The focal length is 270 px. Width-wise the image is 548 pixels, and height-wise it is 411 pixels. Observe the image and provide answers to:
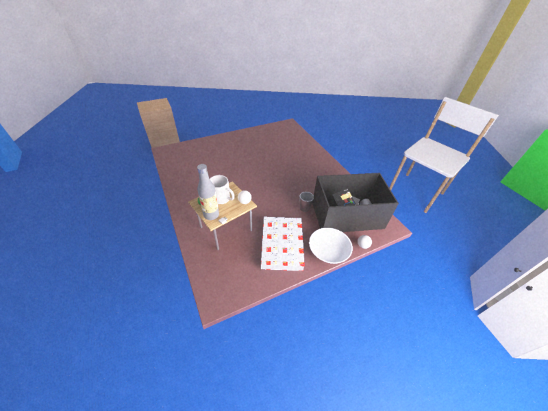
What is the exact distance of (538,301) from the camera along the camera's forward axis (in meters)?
1.457

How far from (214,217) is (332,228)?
0.508 m

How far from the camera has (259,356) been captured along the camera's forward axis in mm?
1609

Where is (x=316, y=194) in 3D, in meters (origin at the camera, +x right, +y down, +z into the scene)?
(0.197, -0.050, 1.246)

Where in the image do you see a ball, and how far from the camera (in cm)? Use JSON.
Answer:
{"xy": [244, 197], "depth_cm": 104.0}

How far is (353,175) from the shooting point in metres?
1.223

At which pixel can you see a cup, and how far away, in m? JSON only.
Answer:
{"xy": [304, 204], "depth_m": 1.237}

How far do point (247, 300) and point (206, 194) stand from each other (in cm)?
40.9

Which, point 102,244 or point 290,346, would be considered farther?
point 102,244

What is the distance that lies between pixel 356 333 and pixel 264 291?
105.5 cm

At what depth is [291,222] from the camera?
1189 millimetres

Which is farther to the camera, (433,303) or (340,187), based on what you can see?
(433,303)

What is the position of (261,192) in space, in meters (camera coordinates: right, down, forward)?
(-0.065, -0.069, 1.367)

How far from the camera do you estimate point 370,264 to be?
82.24 inches

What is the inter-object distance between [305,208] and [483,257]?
1858mm

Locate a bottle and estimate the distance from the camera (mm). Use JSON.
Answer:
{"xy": [207, 194], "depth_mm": 916}

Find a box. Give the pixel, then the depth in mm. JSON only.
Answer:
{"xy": [343, 198], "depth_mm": 1162}

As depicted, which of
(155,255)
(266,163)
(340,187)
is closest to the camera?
(340,187)

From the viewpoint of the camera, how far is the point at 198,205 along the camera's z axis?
106.4 centimetres

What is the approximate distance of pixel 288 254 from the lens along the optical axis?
1.070 m

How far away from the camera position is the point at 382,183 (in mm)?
1213
